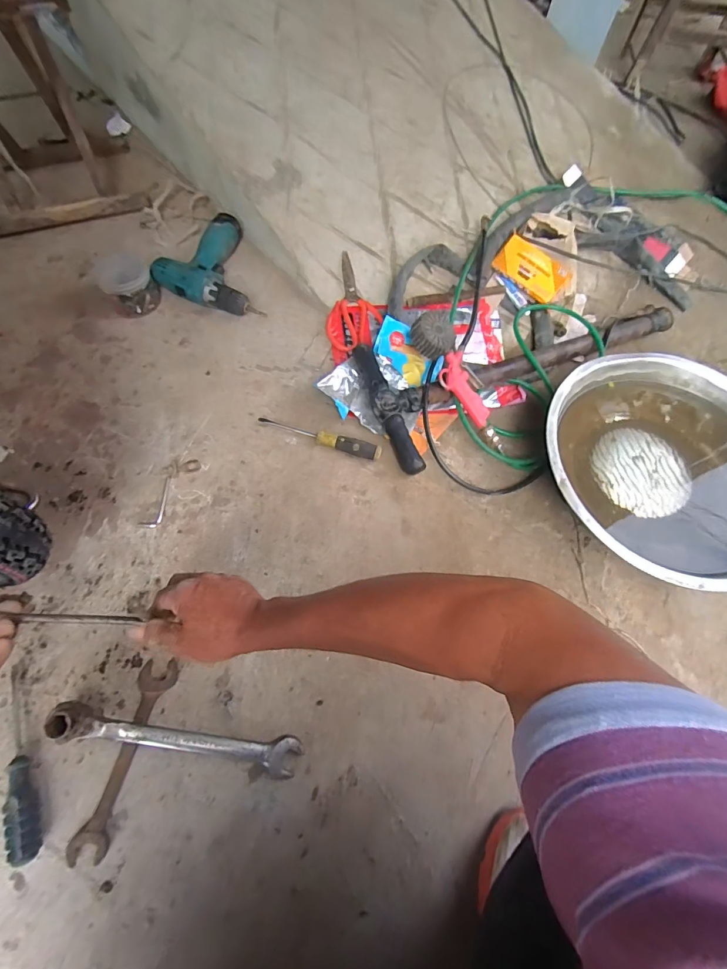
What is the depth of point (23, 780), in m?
0.442
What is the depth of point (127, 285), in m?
0.681
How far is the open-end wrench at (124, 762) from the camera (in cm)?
47.0
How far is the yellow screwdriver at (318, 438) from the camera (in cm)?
65.1
